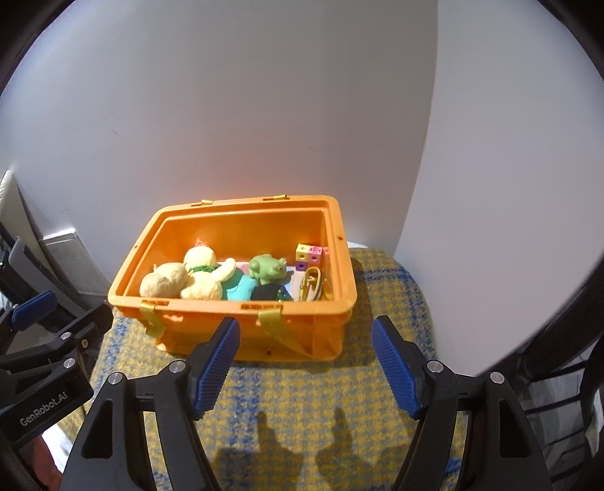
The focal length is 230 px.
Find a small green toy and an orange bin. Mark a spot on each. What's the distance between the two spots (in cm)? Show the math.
Small green toy: at (265, 268), depth ≈ 34.5 cm
Orange bin: at (240, 229), depth ≈ 34.2 cm
Offset across the image ≈ 7.1 cm
Depth offset = 34.5 - 34.2 = 0.3 cm
Distance = √(offset across the image² + depth offset²) = √(7.1² + 0.3²) = 7.1 cm
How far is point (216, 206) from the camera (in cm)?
31.9
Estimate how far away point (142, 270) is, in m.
0.259
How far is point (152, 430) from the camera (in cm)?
18.9
